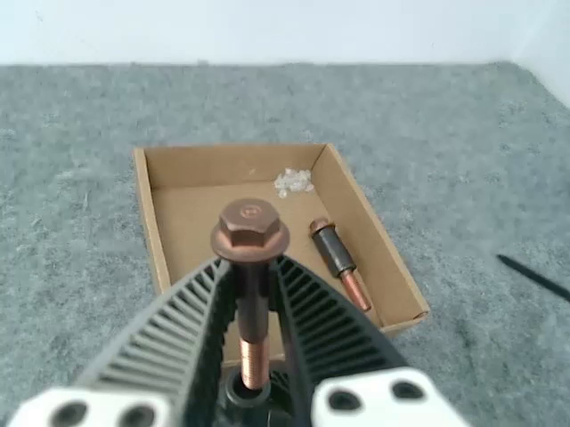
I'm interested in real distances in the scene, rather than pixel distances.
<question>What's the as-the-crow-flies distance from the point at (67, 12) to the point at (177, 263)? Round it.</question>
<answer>About 10 in.</answer>
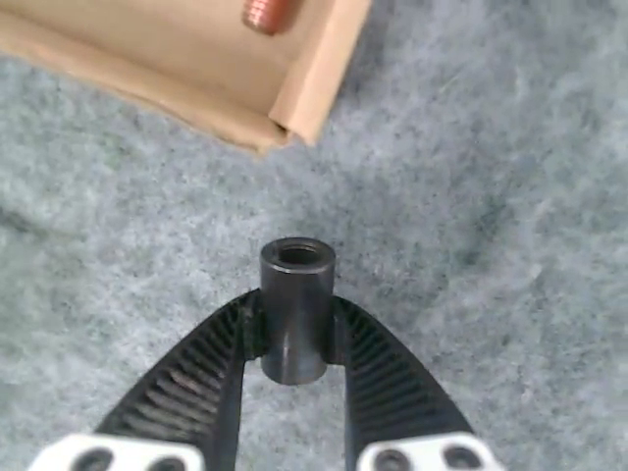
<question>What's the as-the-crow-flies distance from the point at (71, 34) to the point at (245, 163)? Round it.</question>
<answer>About 2 in.</answer>
